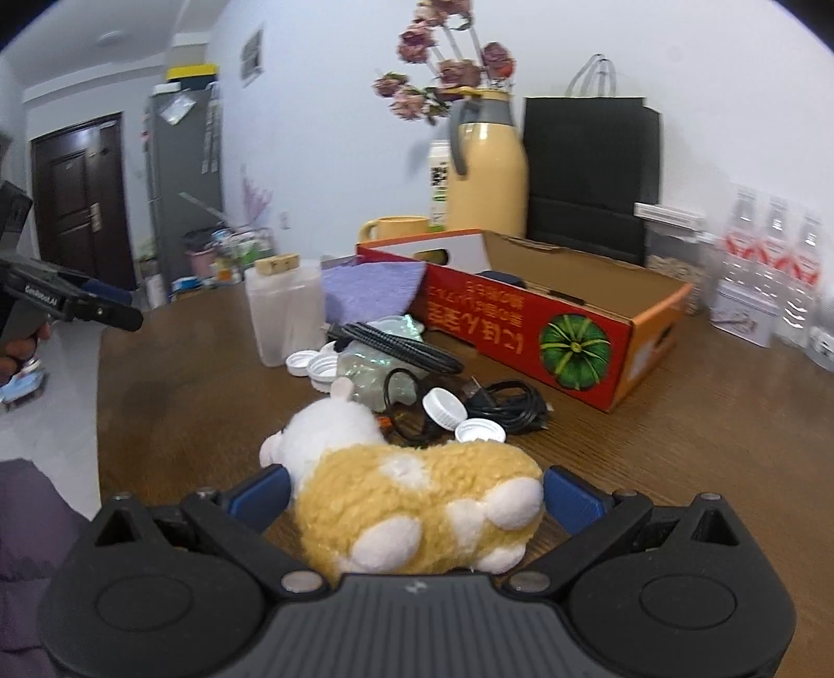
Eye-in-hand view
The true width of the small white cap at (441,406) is 1.1 inches.
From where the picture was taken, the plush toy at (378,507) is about 3.9 inches away.
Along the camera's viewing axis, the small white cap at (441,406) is 9.2 inches out.
